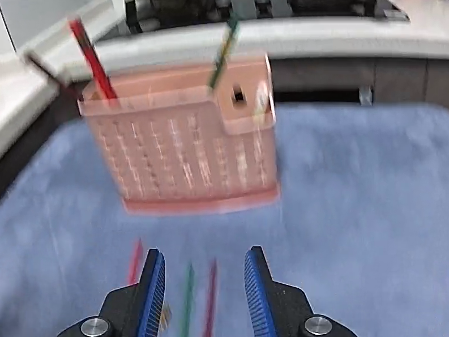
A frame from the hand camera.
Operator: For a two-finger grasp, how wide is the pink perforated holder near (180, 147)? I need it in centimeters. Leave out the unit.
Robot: 17.8
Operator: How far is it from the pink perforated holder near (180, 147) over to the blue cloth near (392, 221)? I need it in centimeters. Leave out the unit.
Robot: 23.2
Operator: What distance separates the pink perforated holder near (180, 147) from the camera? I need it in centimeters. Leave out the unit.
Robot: 33.8
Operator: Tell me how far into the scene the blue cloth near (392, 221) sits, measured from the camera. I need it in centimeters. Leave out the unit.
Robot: 32.8
